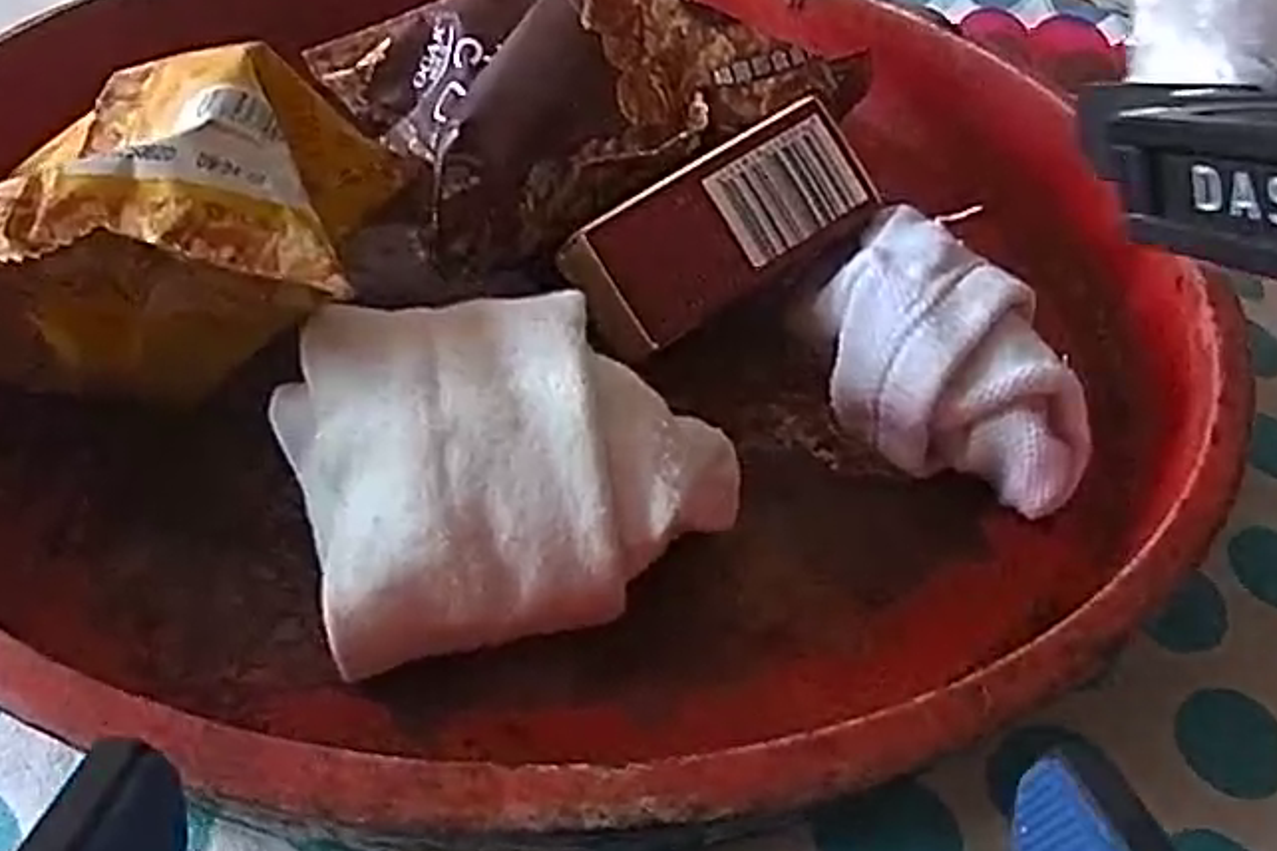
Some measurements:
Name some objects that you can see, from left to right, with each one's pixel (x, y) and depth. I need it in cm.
white folded cloth: [474, 474], 18.8 cm
small brown box: [746, 213], 24.7 cm
white folded cloth: [941, 362], 22.2 cm

